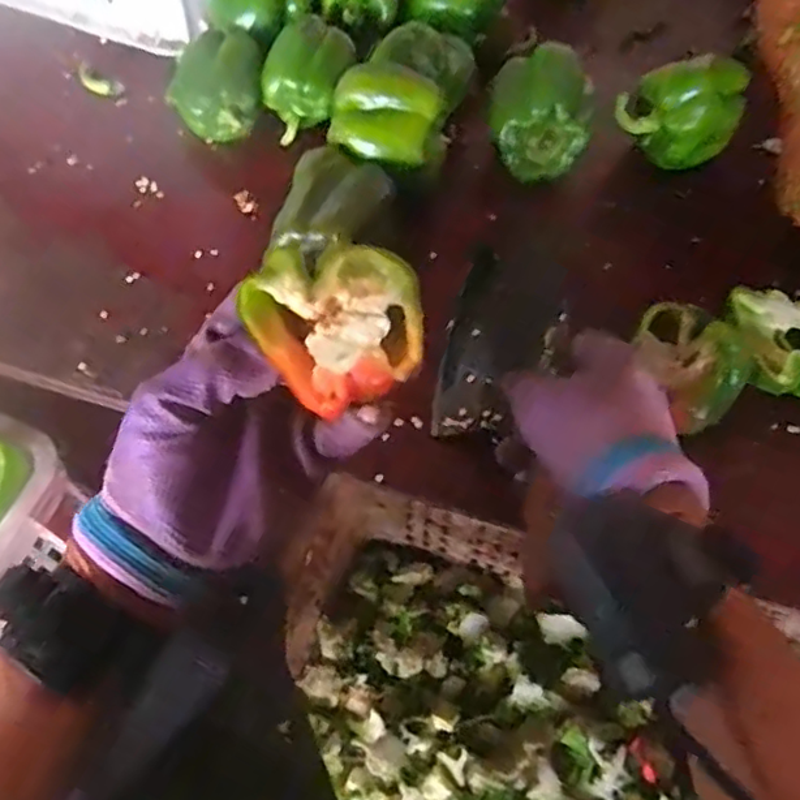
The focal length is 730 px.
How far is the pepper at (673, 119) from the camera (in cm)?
49.8
